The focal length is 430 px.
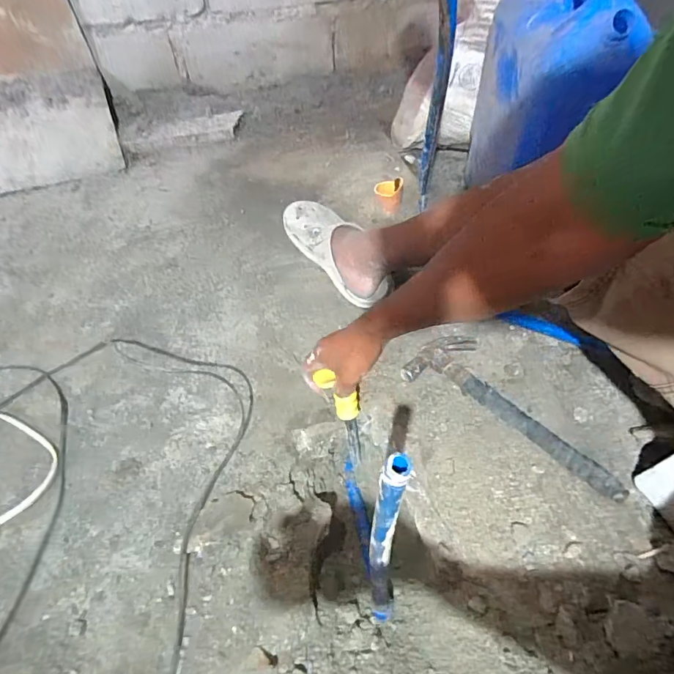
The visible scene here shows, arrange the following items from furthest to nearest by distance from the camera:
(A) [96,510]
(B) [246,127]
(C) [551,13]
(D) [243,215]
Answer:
(B) [246,127] → (D) [243,215] → (C) [551,13] → (A) [96,510]

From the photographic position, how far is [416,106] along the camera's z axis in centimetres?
103.4

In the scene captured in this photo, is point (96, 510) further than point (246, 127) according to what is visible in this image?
No

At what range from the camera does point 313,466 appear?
0.679 m

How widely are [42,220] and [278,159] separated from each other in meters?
0.563

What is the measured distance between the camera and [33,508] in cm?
59.8

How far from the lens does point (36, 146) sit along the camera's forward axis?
3.487 feet

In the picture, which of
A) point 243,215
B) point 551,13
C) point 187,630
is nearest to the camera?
point 187,630

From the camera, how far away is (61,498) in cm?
60.7

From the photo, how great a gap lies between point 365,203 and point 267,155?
1.012ft

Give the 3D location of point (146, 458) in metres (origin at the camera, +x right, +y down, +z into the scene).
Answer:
(-0.282, 0.181, 0.639)

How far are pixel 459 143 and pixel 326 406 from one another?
2.519 feet

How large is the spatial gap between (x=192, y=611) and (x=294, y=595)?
0.122 metres

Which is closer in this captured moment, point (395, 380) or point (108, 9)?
point (395, 380)

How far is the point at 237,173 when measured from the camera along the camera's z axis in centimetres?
105.3

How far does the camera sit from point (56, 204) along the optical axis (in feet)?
3.333

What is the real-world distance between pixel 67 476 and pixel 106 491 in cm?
6.7

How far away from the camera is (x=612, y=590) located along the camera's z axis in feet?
1.690

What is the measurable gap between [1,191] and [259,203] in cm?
62.1

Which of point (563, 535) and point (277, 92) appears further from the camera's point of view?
point (277, 92)

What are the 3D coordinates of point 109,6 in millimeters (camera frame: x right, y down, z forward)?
(-533, -775, 1012)

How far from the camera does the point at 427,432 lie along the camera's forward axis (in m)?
0.641

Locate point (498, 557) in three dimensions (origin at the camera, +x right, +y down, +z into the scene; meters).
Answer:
(0.201, 0.275, 0.537)
